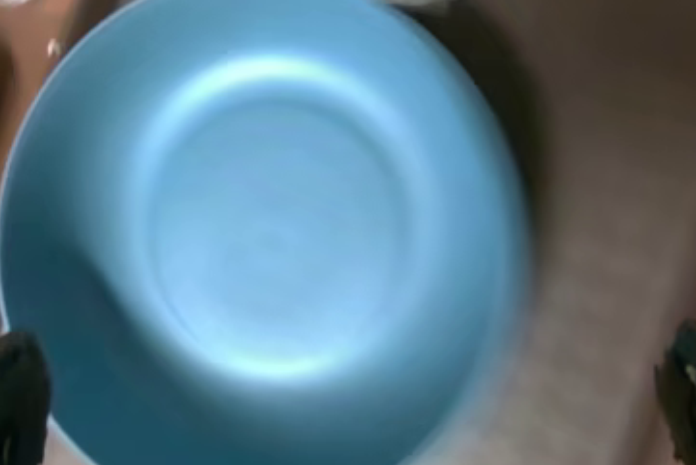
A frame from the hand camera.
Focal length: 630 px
Figure out whether the light-blue bowl at <263, 224> lies left or right of the hand. Answer: left
7 centimetres forward along the gripper axis — would that still leave it short of the light-blue bowl at <263, 224>? Answer: yes
